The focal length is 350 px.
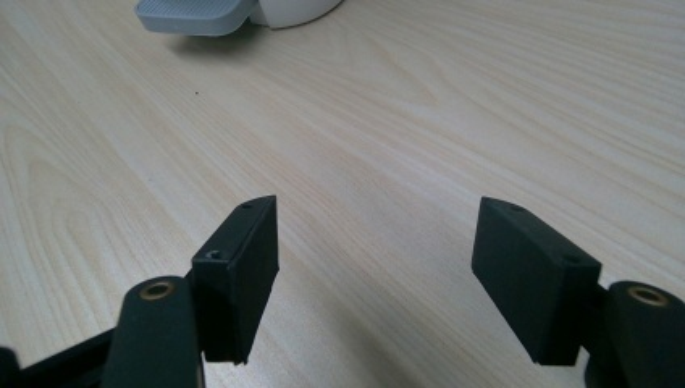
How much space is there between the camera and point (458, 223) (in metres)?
0.15

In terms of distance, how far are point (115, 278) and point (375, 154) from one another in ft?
0.42

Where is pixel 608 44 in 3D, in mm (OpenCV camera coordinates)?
(144, -81, 188)

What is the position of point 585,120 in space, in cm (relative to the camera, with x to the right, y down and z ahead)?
(11.5, -3.5, 16.5)

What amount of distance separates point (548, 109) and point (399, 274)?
0.368 feet

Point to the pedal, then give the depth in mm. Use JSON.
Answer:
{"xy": [194, 18], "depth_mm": 192}

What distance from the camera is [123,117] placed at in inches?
8.02

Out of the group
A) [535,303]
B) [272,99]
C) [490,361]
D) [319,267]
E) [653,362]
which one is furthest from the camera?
[272,99]

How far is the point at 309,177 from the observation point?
16.7 centimetres

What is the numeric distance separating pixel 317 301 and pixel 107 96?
187mm

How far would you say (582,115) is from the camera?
16.6 cm

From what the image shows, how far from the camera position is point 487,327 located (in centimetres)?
12.4

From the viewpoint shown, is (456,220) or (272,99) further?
(272,99)

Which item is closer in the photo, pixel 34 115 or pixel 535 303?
pixel 535 303

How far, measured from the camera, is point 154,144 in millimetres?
190

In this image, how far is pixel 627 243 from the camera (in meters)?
0.13

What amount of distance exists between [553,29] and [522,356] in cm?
18.0

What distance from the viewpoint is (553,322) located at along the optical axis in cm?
6.8
